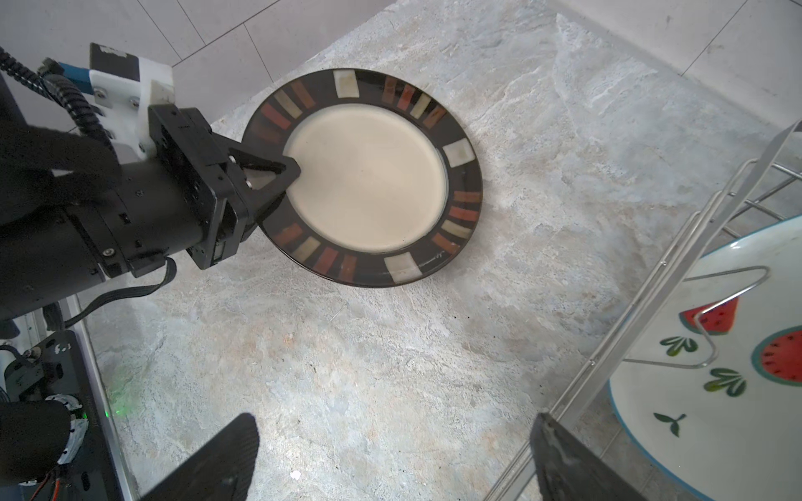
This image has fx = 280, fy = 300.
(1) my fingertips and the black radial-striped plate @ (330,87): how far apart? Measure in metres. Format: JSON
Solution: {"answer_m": 0.307}
